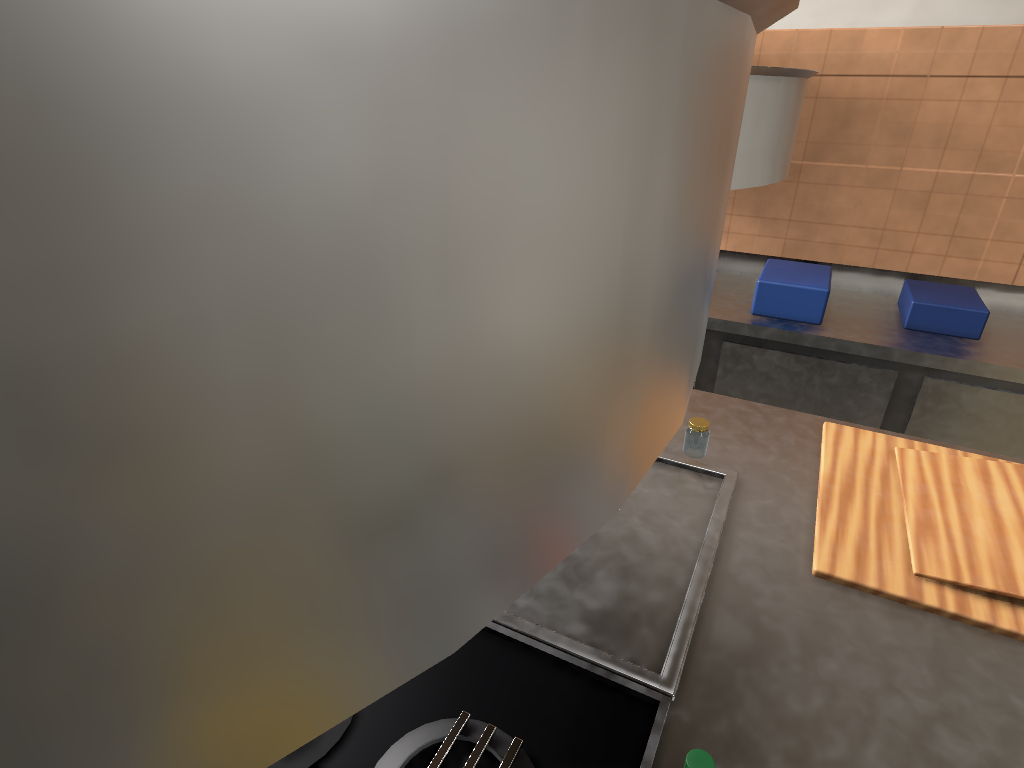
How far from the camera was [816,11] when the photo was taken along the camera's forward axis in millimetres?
2936

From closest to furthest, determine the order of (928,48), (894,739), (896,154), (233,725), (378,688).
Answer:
1. (233,725)
2. (378,688)
3. (894,739)
4. (928,48)
5. (896,154)

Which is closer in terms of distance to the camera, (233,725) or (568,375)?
(233,725)

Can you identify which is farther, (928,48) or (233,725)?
(928,48)

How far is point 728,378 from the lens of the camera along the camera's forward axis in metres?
2.996

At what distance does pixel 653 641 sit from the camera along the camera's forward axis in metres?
1.206

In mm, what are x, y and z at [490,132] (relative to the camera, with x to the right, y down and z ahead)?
(-4, -48, 113)

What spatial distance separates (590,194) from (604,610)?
126.3cm

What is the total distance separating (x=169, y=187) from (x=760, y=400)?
315.8 cm

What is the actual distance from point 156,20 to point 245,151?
18 mm

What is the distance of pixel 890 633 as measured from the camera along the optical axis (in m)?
1.234

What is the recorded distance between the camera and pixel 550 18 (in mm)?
115

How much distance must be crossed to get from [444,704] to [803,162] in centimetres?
313.6

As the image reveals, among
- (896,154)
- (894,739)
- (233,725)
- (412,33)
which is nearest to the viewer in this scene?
(412,33)

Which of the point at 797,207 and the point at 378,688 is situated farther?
the point at 797,207

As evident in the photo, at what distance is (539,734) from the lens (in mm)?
1012

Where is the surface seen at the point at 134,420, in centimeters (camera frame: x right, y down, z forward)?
(-5.7, 0.5, 9.0)

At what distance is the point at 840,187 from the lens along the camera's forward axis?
307.5cm

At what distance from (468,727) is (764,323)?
2379 mm

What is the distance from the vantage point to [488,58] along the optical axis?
10.7 cm

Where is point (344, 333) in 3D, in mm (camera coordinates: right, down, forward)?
(-30, -9, 106)

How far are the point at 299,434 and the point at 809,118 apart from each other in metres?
3.563

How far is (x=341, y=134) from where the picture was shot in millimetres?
94
